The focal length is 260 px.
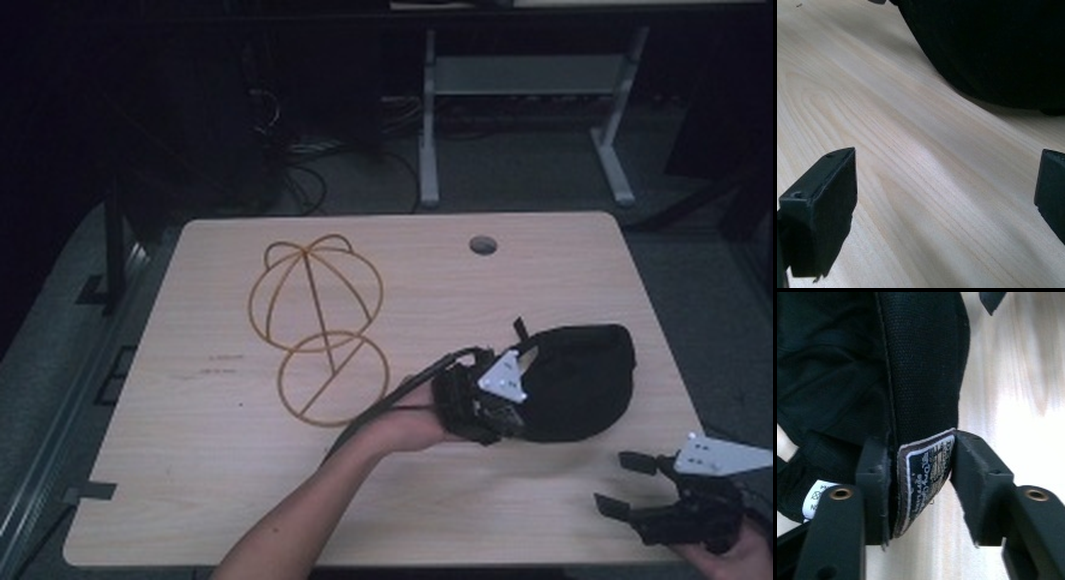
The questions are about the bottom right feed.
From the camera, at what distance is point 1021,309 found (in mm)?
233

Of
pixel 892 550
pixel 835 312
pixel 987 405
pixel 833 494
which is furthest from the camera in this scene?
pixel 835 312

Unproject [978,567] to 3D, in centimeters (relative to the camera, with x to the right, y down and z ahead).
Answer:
(3.1, 7.3, 14.7)

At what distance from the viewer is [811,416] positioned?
0.187 m

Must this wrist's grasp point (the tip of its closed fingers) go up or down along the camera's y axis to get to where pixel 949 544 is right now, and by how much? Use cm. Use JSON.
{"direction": "down", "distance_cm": 5.5}

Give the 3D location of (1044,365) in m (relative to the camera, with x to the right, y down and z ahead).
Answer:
(0.093, -0.054, 0.206)

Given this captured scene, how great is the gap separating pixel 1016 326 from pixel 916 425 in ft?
0.609

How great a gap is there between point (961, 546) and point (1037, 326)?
18.6 centimetres

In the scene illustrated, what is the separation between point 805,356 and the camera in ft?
0.659

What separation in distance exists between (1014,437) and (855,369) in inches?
4.98

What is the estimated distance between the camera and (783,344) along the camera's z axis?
20.0 cm

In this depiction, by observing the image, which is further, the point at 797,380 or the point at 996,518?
the point at 797,380

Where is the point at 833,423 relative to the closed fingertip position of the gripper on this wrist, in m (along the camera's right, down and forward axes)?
(-0.063, -0.017, 0.070)

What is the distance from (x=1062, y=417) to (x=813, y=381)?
183mm

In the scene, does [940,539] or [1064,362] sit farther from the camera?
[1064,362]

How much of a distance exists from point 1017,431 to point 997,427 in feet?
0.045

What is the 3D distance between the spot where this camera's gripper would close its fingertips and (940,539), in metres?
0.067

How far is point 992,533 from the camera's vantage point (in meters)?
0.081

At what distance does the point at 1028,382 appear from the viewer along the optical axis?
0.656ft

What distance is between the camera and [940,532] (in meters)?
0.155

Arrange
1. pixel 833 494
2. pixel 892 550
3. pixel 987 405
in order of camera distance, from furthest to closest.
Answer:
1. pixel 987 405
2. pixel 892 550
3. pixel 833 494

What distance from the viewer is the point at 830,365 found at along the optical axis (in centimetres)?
20.2

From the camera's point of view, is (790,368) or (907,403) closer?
(907,403)

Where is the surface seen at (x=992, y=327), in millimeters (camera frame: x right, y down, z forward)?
(59, -91, 224)

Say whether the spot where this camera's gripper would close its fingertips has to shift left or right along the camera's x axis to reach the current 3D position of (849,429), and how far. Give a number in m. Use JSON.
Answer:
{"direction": "left", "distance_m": 0.051}

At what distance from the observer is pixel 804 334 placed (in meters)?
0.204
